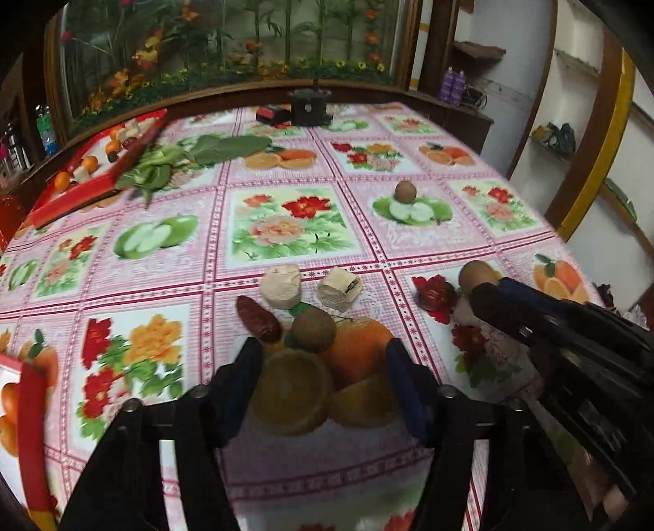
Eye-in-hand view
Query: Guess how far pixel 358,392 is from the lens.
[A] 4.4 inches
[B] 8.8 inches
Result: A
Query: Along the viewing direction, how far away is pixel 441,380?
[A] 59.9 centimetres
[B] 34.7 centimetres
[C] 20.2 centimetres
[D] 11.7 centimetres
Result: D
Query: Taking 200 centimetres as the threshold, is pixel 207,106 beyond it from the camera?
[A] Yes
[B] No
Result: B
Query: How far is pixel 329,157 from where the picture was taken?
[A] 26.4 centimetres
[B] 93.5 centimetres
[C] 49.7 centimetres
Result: A
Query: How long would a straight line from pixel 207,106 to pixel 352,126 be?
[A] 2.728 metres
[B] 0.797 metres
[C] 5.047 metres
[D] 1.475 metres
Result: B
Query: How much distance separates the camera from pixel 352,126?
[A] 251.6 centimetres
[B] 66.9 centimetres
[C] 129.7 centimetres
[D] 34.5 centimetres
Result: D
